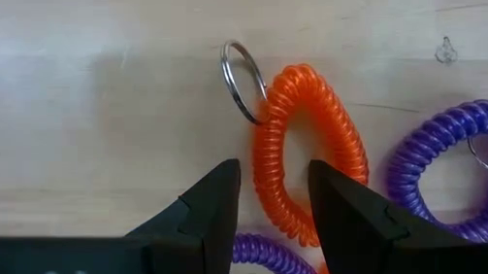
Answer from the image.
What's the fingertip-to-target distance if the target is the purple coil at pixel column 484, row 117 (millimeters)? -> 65 mm
